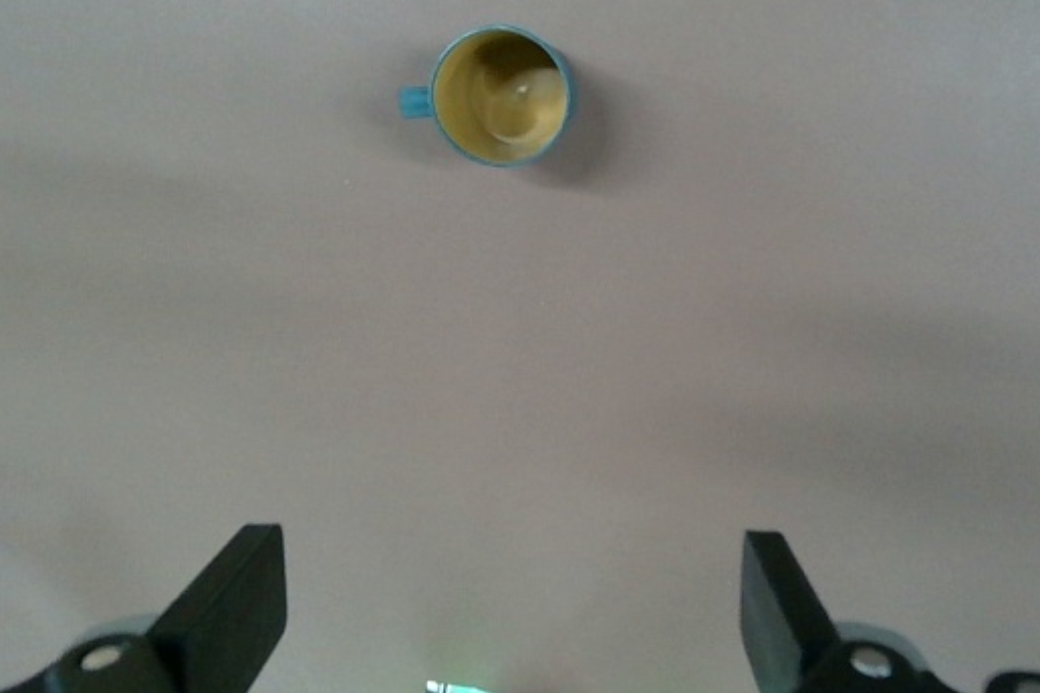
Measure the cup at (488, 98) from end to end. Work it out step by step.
Physical size ~ 9.4 cm
Edge pixels: (457, 148), (531, 33)
Size in pixels = sqrt((531 - 457)**2 + (148 - 33)**2) = 137 px
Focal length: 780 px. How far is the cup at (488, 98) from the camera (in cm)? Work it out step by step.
Depth = focal length * physical size / size in pixels = 780 * 9.4 / 137 = 53.5 cm
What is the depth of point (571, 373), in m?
0.592
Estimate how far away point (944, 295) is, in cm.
55.3
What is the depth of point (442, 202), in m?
0.571
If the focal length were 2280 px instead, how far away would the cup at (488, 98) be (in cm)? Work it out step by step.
Depth = focal length * physical size / size in pixels = 2280 * 9.4 / 137 = 156.4 cm
